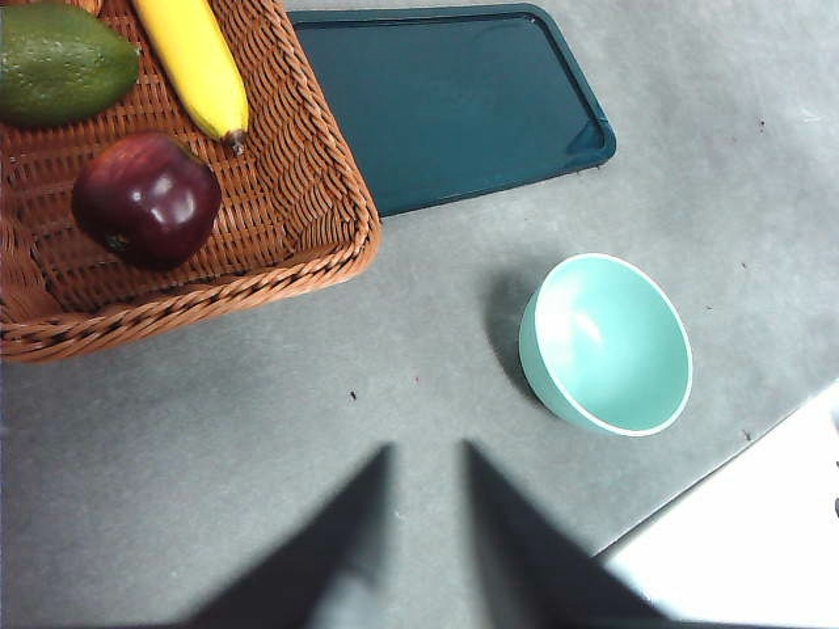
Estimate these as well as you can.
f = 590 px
1. Determine whether the gripper is lined up with the flat dark tray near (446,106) to a tolerance of 1 in.
[A] Yes
[B] No
B
2. Relative to the gripper, how far over to the left or right is the green fruit?
[A] 7.1 in left
[B] 7.1 in right
A
3. Are my fingertips within 19 in of the brown wicker basket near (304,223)?
[A] No
[B] Yes
B
4. Is the green fruit beyond where the jaws end up after a 20 in advance along their pointing direction?
[A] No
[B] Yes
A
5. Relative to the gripper's current aim, how far over and up or down is the plum?
[A] 5.1 in left, 1.0 in up
[B] 5.1 in right, 1.0 in up
[C] 5.1 in left, 1.0 in down
[D] 5.1 in right, 1.0 in down
A
6. Do you know how far the fingertips are from the banana?
[A] 11.7 in
[B] 7.8 in
A
7. What's the approach distance from the fingertips to the flat dark tray?
[A] 15.0 in
[B] 25.3 in
[C] 42.7 in
A
